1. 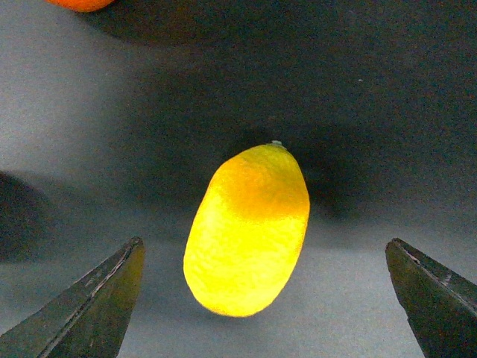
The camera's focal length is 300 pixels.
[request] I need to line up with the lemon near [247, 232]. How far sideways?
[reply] left by 0.4 centimeters
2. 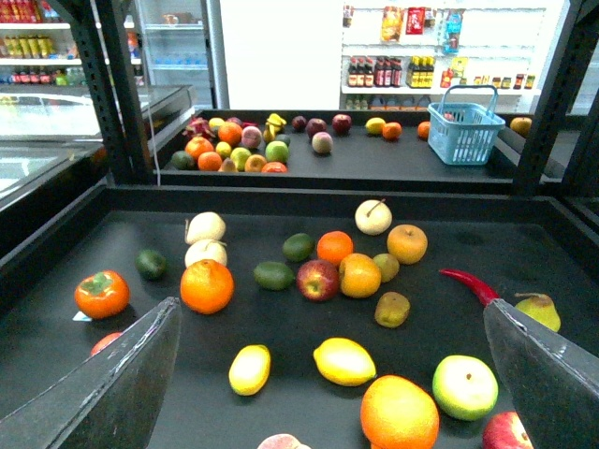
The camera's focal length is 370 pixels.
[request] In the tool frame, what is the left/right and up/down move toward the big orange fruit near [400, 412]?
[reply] right by 11.4 centimeters / down by 34.5 centimeters
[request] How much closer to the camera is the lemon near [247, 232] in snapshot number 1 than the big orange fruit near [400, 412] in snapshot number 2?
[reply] 32.9 centimeters
